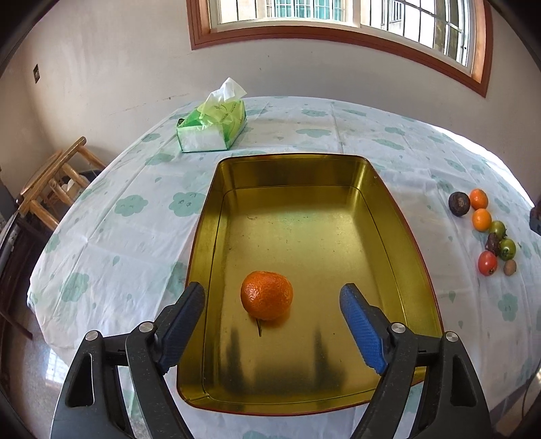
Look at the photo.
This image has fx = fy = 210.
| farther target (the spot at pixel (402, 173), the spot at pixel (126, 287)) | the spot at pixel (402, 173) |
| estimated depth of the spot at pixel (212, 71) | 0.749 m |
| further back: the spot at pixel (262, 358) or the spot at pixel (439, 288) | the spot at pixel (439, 288) |
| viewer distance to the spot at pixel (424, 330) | 0.113 m |
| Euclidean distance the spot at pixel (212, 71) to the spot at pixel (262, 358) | 1.077 m |
